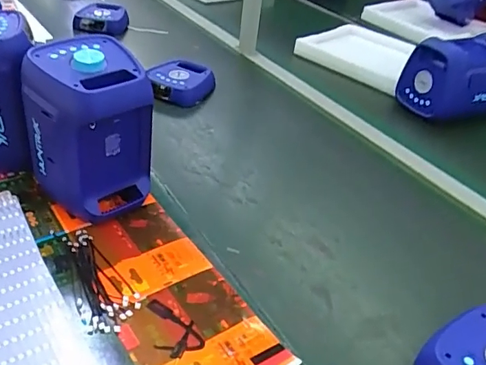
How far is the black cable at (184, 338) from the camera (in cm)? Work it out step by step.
Edges: (146, 306), (204, 340)
Physical size ~ 9.1 cm
Size in pixels = sqrt((204 - 146)**2 + (340 - 306)**2) = 67 px
Focal length ~ 480 px
Distance = focal length * physical size / size in pixels = 480 * 9.1 / 67 = 65.2 cm
